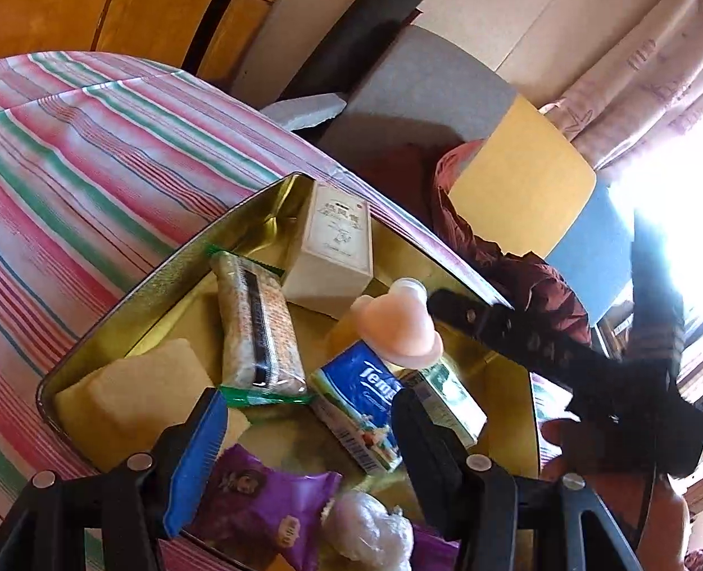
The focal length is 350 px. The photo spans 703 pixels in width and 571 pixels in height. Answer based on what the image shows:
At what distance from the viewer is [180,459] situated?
0.227 ft

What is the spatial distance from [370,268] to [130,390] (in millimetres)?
164

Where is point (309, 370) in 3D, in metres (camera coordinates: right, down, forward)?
(-0.026, 0.055, 0.215)

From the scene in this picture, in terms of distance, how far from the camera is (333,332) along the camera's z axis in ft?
0.804

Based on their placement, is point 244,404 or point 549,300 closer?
point 244,404

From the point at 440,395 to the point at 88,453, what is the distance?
201mm

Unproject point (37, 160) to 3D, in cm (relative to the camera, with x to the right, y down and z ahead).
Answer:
(-25.3, -11.0, 18.2)

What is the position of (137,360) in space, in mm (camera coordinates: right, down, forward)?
(-81, 28, 111)

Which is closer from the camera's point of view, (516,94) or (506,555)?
(506,555)

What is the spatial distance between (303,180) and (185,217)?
10.6 cm

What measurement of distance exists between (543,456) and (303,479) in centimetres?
31.5

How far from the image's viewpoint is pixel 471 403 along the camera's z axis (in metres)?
0.230

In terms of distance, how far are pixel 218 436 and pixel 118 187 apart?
9.00 inches

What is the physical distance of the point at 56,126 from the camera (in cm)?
21.5

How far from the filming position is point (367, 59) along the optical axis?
87.0 cm

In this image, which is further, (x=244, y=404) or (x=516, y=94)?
(x=516, y=94)

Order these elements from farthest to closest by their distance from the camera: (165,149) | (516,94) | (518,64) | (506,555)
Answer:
1. (518,64)
2. (516,94)
3. (165,149)
4. (506,555)

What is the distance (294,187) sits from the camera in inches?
11.50

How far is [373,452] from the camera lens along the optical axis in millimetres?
172

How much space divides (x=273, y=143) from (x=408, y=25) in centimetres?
76.3

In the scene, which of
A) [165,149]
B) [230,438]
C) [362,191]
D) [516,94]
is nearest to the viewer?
[230,438]

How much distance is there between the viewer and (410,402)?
0.102 m

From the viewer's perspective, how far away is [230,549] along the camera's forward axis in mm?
105
